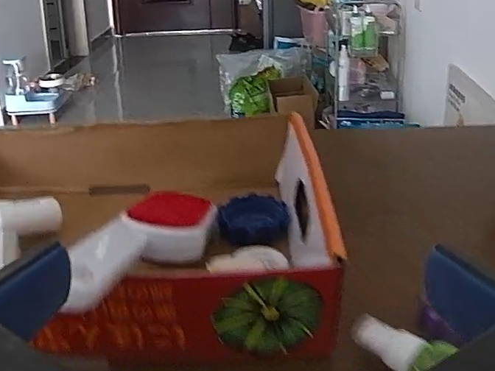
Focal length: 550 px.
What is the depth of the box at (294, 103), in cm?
234.0
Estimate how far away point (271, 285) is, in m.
0.271
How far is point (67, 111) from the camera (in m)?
3.085
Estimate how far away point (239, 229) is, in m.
0.405
